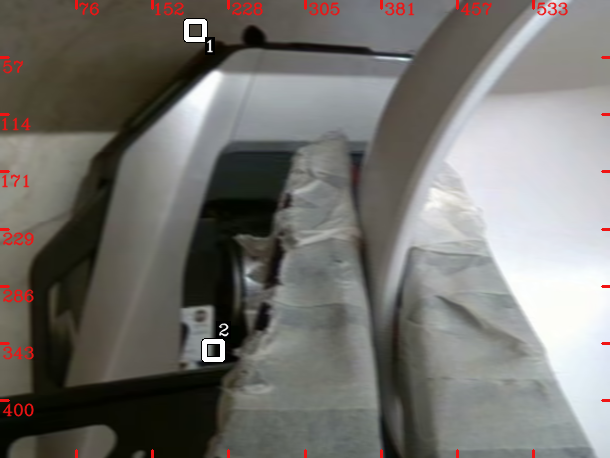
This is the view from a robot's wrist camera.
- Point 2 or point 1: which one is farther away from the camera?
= point 1
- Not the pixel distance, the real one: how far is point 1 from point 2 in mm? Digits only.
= 399
